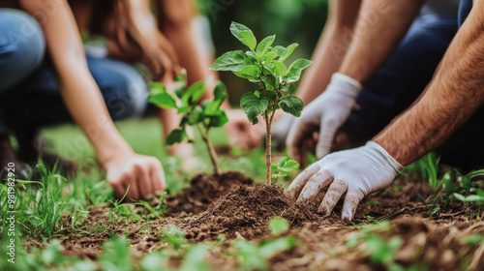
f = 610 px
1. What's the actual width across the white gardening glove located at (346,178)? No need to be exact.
4 inches
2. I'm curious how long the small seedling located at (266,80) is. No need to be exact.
8 inches
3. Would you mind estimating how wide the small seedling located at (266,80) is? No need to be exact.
5 inches
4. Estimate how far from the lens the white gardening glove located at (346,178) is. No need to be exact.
35 inches
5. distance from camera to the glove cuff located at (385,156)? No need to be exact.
36 inches
